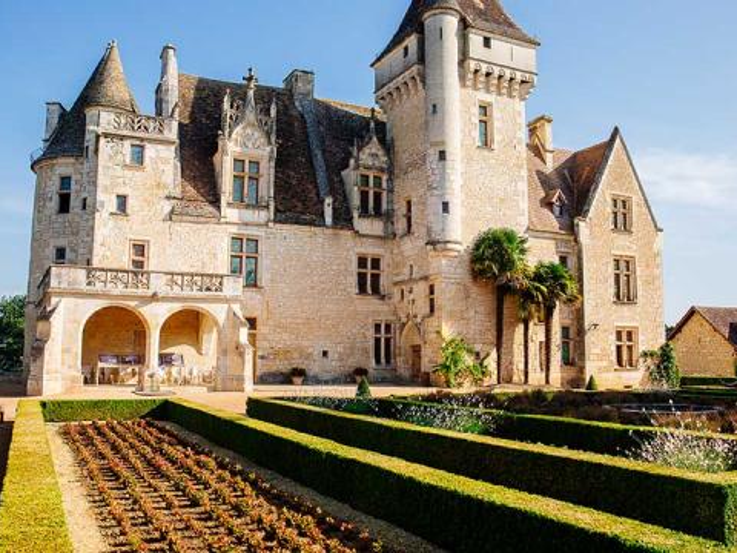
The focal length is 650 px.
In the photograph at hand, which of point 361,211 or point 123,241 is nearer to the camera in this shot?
point 123,241

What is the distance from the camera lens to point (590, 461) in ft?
25.4

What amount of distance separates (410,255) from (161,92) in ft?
44.0

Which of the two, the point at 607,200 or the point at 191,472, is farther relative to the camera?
the point at 607,200

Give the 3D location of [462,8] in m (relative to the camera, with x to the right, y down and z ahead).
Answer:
(4.41, -12.52, 30.62)

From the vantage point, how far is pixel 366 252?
31050 mm

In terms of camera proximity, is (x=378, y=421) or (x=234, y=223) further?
(x=234, y=223)

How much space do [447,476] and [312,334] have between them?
22272 mm

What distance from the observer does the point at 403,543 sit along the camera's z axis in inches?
284

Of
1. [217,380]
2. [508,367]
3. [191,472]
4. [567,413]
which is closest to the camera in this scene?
[191,472]

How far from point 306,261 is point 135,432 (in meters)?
15.6

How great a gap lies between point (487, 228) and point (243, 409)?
15560 millimetres

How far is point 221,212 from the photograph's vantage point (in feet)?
91.9

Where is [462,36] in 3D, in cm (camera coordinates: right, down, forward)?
(434, -1105, 3013)

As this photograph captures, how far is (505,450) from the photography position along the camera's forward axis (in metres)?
8.90

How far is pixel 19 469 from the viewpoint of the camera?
26.8ft

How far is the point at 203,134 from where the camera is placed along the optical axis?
29908mm

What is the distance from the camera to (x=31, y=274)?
27.5m

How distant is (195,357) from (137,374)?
2498 mm

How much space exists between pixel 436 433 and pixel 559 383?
72.4 feet

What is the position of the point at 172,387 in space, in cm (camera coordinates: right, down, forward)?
(-731, 415, 2424)

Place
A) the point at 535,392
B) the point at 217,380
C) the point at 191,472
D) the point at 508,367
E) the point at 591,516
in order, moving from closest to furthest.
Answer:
the point at 591,516, the point at 191,472, the point at 535,392, the point at 217,380, the point at 508,367

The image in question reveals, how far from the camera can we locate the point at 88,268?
75.5 feet
